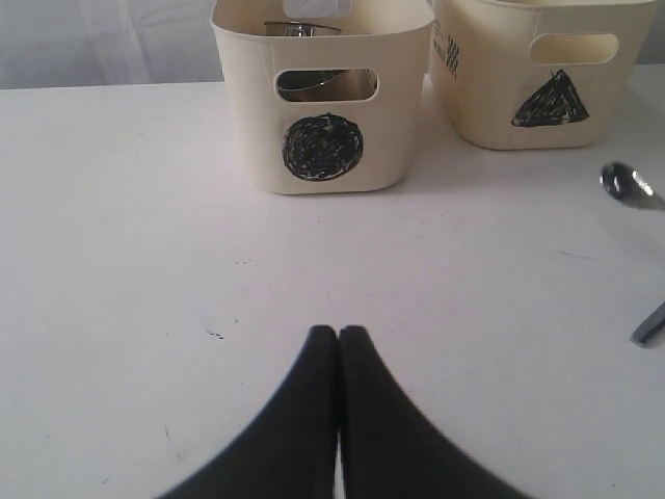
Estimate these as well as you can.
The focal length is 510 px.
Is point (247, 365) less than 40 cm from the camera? yep
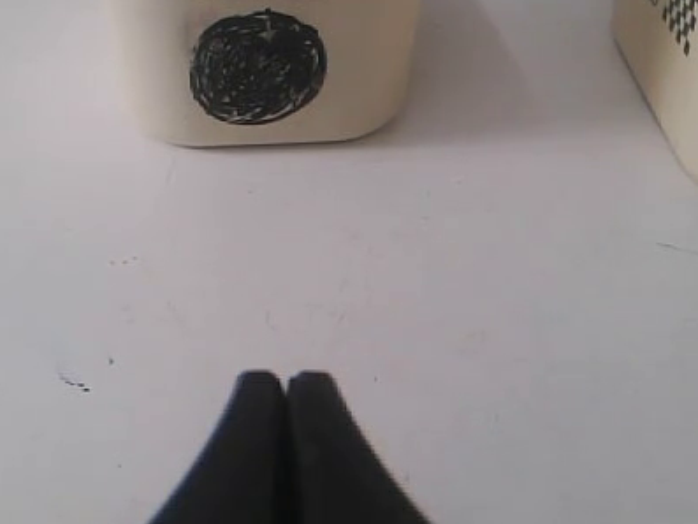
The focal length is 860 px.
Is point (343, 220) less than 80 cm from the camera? yep
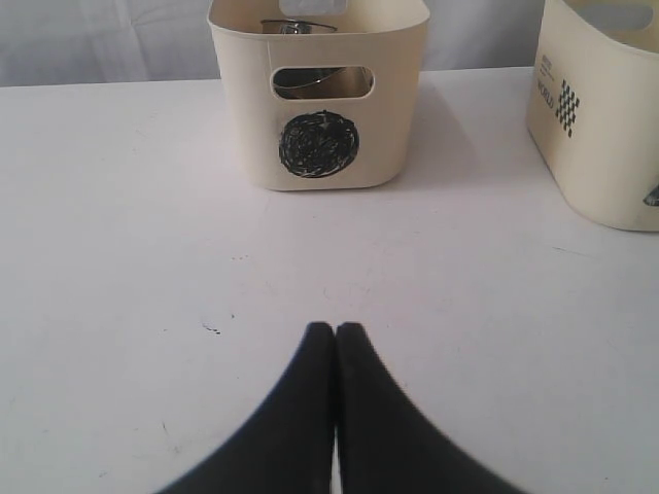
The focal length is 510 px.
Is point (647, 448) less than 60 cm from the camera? yep
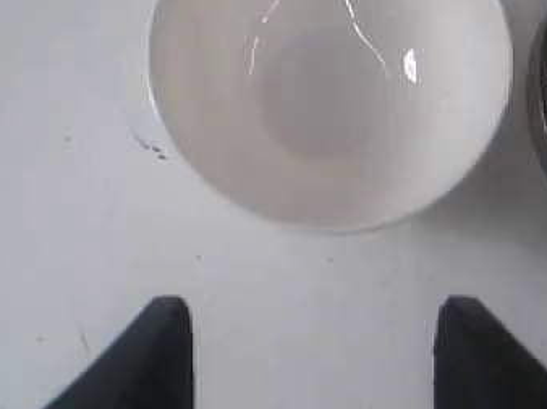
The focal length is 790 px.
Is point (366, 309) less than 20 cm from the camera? nope
